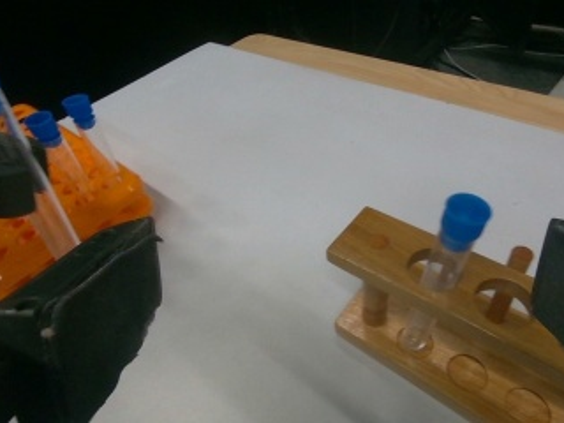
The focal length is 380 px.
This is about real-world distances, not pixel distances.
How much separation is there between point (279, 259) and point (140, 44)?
1074mm

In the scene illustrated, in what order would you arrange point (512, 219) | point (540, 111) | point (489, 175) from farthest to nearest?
point (540, 111)
point (489, 175)
point (512, 219)

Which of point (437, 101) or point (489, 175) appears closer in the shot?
point (489, 175)

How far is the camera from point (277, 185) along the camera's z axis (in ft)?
1.138

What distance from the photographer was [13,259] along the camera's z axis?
0.264 m

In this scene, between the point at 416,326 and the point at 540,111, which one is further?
the point at 540,111

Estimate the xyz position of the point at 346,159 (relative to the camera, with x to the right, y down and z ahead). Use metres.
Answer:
(0.061, -0.049, 0.357)

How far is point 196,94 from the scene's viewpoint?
0.500 metres

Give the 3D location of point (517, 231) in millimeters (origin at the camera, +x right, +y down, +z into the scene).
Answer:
(171, 15, 267)

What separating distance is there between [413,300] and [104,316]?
0.409 feet

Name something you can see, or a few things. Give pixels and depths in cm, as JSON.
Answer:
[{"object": "wooden rack", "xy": [392, 252], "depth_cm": 17.0}]

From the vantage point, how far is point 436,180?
317mm

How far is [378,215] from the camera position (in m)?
0.187

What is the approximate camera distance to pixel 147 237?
0.266ft

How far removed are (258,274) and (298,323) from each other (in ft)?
0.169

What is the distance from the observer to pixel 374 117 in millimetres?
399

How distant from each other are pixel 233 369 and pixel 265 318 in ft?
0.123

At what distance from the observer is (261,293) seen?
0.269 m
